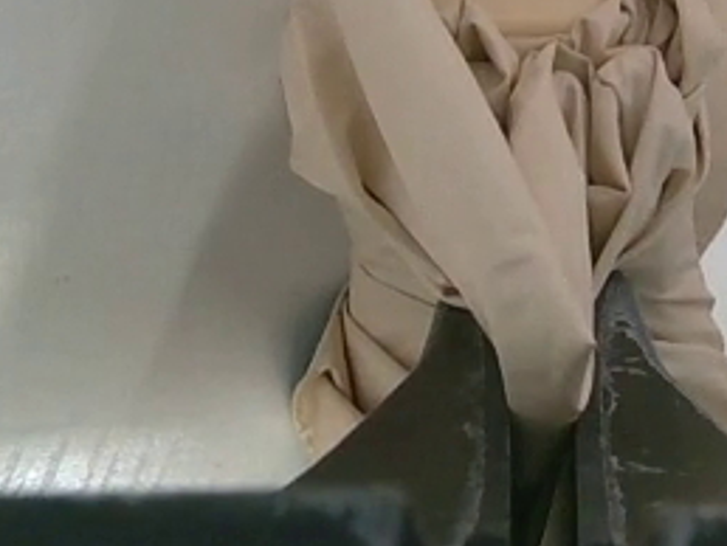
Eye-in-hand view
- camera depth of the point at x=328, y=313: 172 millimetres
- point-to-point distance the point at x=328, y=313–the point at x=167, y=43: 58 millimetres
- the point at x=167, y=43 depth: 127 millimetres
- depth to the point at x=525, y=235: 117 millimetres
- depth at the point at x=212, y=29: 130 millimetres
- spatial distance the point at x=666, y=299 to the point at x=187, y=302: 66 millimetres
